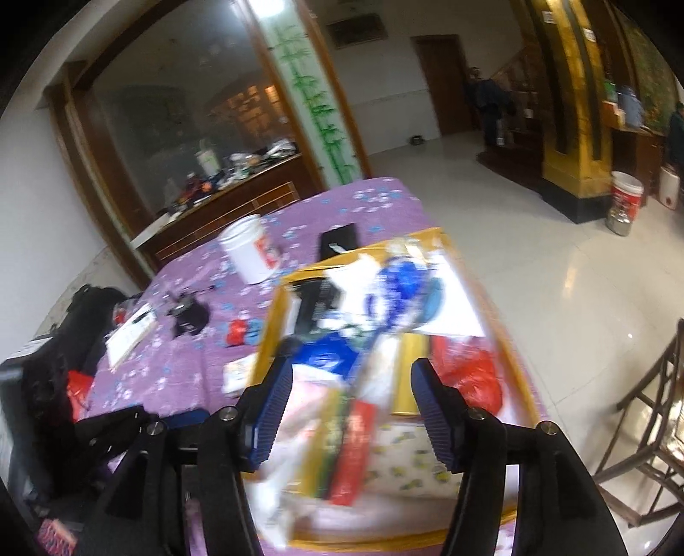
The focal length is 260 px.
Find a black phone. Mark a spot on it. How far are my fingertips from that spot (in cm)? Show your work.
Where the fingertips would meet: pixel (350, 367), depth ≈ 12.9 cm
Black phone: pixel (338, 240), depth ≈ 47.5 cm
Ahead = object depth − fingertip depth = 47.5 − 12.9 = 34.6 cm
Right of the fingertips ≈ -2.0 cm
Down from the fingertips ≈ -13.6 cm
Straight-line distance = √(ahead² + right² + down²) = √(34.6² + (-2.0)² + (-13.6)²) = 37.2 cm
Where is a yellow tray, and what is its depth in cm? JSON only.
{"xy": [518, 385], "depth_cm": 14.7}
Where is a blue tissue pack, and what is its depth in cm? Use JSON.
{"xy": [327, 359], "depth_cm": 21.1}
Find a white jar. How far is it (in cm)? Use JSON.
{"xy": [250, 248], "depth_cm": 42.7}
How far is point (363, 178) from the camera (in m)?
1.35
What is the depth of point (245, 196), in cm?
118.0
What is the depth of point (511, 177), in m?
2.04
